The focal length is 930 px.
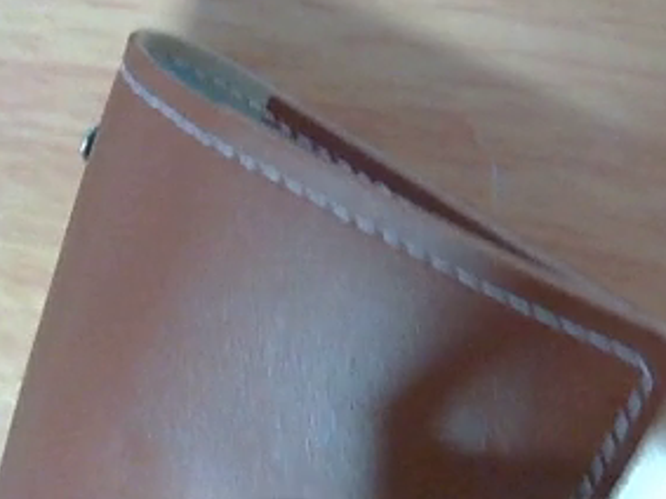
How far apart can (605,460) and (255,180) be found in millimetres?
48

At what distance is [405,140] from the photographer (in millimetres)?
114

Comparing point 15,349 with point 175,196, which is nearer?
point 175,196

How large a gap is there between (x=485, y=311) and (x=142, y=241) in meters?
0.042

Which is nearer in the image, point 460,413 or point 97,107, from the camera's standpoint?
point 460,413

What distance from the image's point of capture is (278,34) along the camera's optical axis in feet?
0.390

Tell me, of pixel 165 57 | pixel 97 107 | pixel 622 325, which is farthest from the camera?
pixel 97 107

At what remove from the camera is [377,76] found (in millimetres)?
114

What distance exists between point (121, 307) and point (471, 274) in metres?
0.045

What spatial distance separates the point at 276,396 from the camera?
106 millimetres

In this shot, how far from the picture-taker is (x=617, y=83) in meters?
0.100

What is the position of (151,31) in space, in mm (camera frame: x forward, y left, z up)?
(117, 21, 26)

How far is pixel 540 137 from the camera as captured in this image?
106mm

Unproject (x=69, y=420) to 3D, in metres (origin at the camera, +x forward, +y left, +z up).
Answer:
(0.125, 0.033, -0.022)

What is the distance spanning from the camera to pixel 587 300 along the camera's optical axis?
0.299 ft

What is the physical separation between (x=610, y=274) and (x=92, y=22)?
0.254ft

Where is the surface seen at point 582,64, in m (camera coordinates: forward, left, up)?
(0.101, -0.028, 0.021)

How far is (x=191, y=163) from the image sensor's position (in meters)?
0.106

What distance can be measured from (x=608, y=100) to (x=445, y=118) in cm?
2.0

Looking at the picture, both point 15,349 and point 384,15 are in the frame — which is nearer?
point 384,15

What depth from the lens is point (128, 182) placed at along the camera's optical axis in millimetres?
112

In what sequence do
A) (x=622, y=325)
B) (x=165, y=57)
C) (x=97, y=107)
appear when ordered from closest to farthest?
(x=622, y=325)
(x=165, y=57)
(x=97, y=107)
